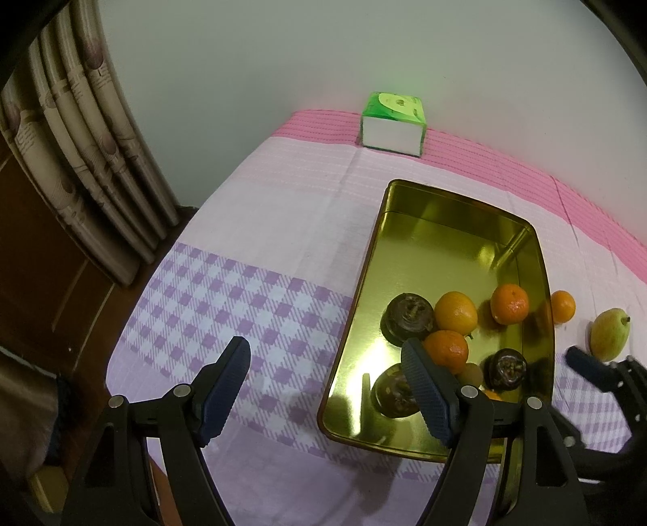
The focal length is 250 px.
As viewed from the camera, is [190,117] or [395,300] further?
[190,117]

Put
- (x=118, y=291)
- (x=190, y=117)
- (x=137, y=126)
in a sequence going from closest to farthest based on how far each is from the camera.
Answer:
(x=190, y=117)
(x=137, y=126)
(x=118, y=291)

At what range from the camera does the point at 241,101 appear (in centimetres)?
45.6

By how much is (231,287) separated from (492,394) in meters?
0.26

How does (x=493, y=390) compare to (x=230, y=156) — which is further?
(x=230, y=156)

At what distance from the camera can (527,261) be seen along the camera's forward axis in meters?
0.20

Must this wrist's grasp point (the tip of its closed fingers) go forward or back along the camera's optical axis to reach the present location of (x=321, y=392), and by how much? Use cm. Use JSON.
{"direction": "forward", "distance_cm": 4.4}

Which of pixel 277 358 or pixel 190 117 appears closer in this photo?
pixel 277 358

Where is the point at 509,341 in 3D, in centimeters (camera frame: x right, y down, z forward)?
(17.6, 6.4, 18.1)

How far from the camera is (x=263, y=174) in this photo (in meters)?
0.32

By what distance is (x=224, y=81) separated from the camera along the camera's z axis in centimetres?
41.1

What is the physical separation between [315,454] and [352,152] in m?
0.37

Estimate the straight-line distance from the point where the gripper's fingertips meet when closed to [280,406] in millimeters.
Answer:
83

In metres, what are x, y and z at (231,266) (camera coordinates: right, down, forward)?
(-0.092, -0.007, 0.237)

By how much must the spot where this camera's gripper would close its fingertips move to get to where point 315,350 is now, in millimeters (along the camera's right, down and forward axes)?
(-6, 26, 61)

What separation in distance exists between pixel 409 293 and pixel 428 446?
0.417 ft

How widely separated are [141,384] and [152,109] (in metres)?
0.79

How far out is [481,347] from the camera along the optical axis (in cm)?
18.2

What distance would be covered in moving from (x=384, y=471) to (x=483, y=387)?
0.11 metres

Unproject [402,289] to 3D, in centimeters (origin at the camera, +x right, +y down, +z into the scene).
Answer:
(7.1, 1.4, 21.6)

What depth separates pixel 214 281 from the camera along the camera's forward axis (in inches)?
9.00

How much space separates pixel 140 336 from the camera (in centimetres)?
19.9

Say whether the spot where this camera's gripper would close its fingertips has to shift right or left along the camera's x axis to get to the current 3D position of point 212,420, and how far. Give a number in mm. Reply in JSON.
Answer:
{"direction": "left", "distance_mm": 37}

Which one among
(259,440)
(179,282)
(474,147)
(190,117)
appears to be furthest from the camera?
(190,117)

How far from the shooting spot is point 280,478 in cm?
13.8

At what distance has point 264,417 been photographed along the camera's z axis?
165 millimetres

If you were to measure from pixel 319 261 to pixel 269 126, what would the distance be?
44.7 cm
